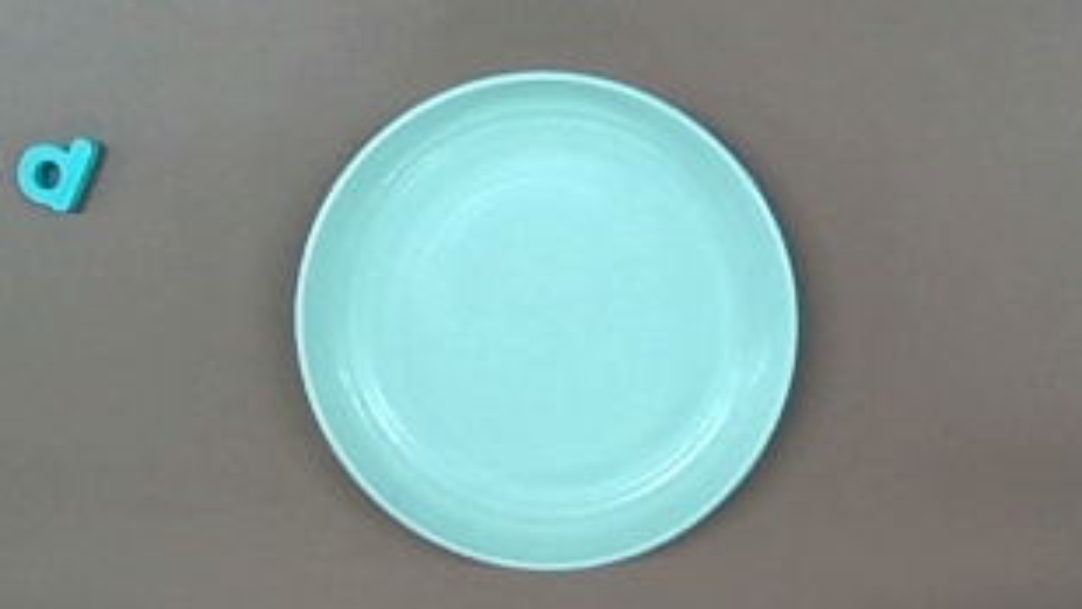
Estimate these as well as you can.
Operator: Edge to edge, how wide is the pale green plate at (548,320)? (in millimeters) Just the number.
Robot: 199
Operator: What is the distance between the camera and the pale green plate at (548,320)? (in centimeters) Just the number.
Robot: 55.9
